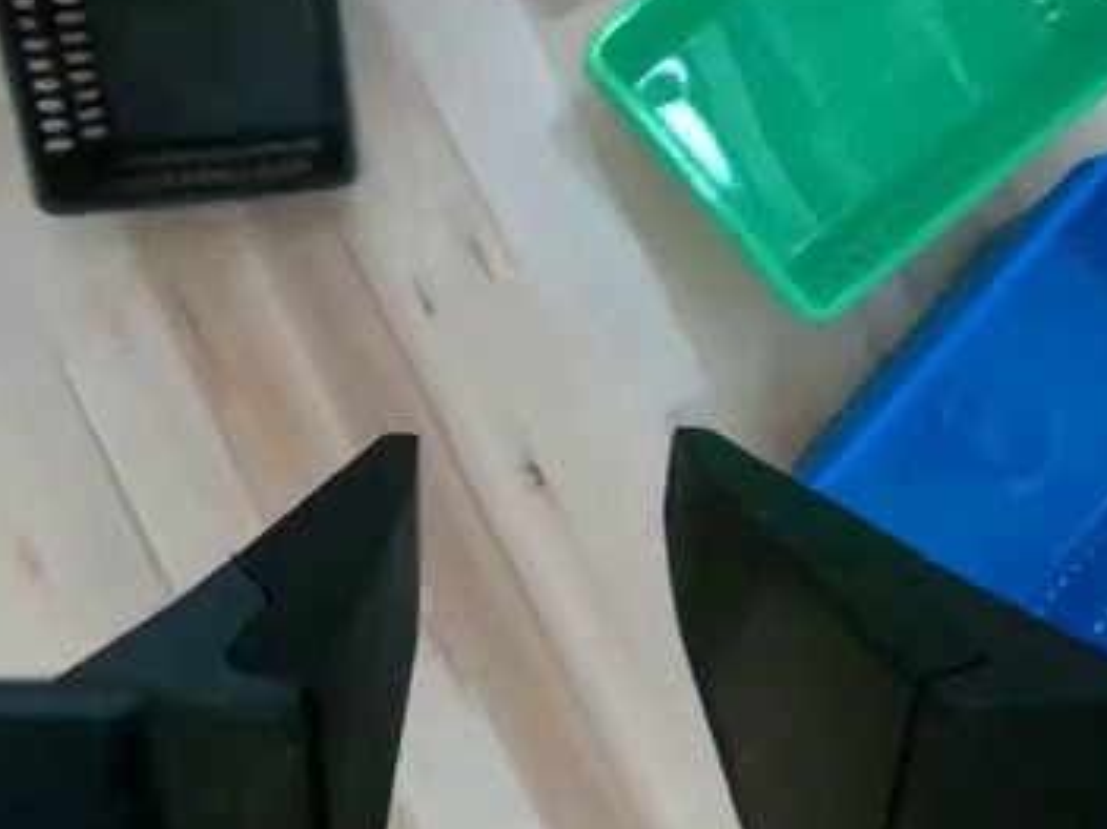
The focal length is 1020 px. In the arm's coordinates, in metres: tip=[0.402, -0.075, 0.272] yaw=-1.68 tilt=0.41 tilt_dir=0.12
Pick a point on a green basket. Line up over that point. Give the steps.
Green basket: at (887, 20)
Spot straight below the gripper: (548, 378)
Offset right in the picture ~ 0.122 m
Offset up in the picture ~ 0.131 m
Picture right, in the arm's axes = (cos(yaw), sin(yaw)) = (cos(-1.68), sin(-1.68)) = (-0.109, -0.994)
Picture up, in the arm's axes = (-sin(yaw), cos(yaw)) = (0.994, -0.109)
Move = offset right * picture right + offset up * picture up = 0.122 * (-0.109, -0.994) + 0.131 * (0.994, -0.109) = (0.117, -0.136) m
Target = tip + move = (0.402, -0.075) + (0.117, -0.136) = (0.519, -0.211) m
Length of the move = sqrt(0.117**2 + (-0.136)**2) = 0.179 m
Lined up already (within 0.02 m)? 0.179 >= 0.02, so no
